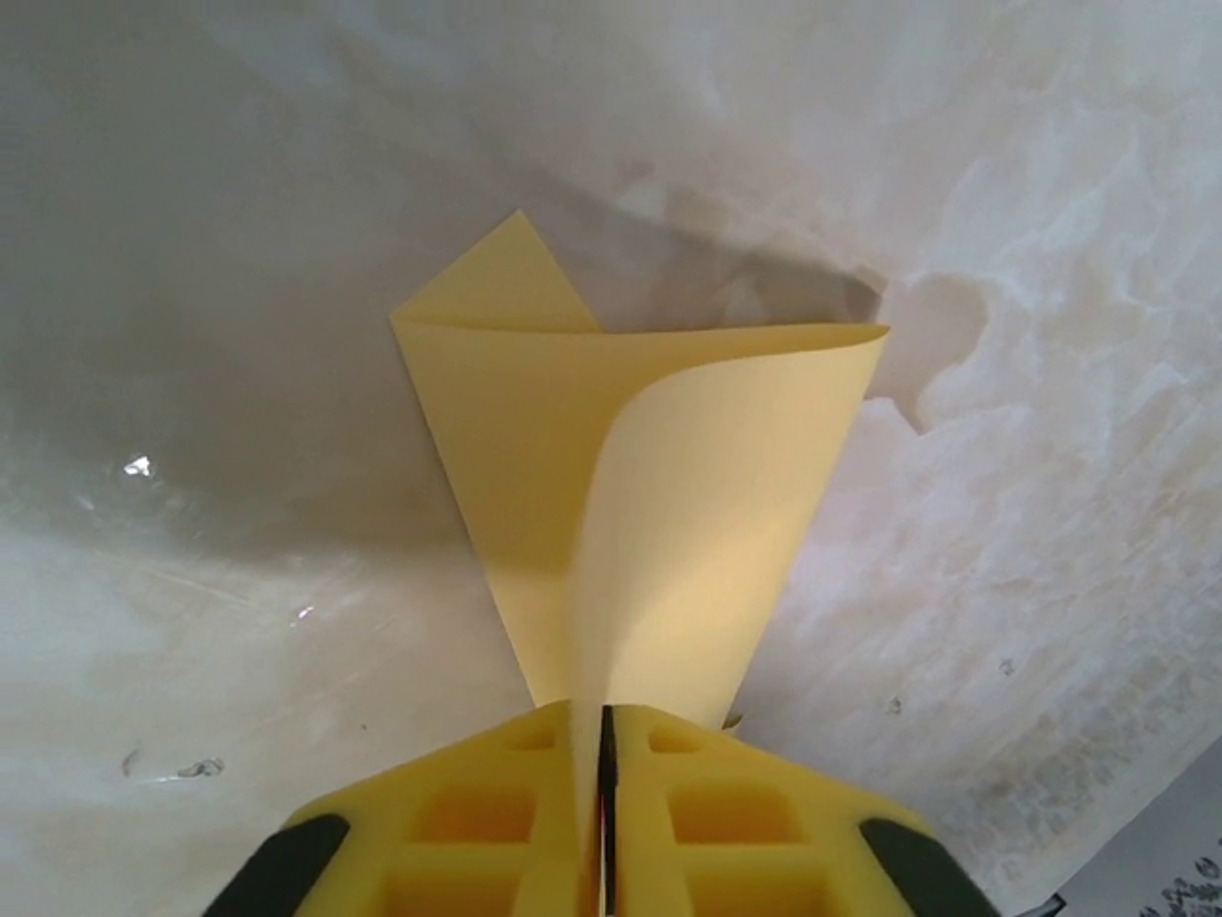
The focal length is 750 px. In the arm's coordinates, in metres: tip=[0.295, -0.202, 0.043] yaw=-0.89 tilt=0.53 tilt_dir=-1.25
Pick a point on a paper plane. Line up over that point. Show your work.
Paper plane: at (650, 497)
Going straight down, the gripper lands at: (518, 600)
Offset right in the image ≈ 0.021 m
Offset up in the image ≈ 0.014 m
Image right, in the arm's axes = (cos(yaw), sin(yaw)) = (cos(-0.89), sin(-0.89)) = (0.629, -0.777)
Image up, in the arm's axes = (-sin(yaw), cos(yaw)) = (0.777, 0.629)
Move = offset right × image right + offset up × image up = 0.021 × (0.629, -0.777) + 0.014 × (0.777, 0.629) = (0.024, -0.008) m
Target = tip + move = (0.295, -0.202) + (0.024, -0.008) = (0.319, -0.210) m
Length of the move = √(0.024² + (-0.008)²) = 0.025 m
Lined up before the move (within 0.02 m)? 0.025 ≥ 0.02, so no
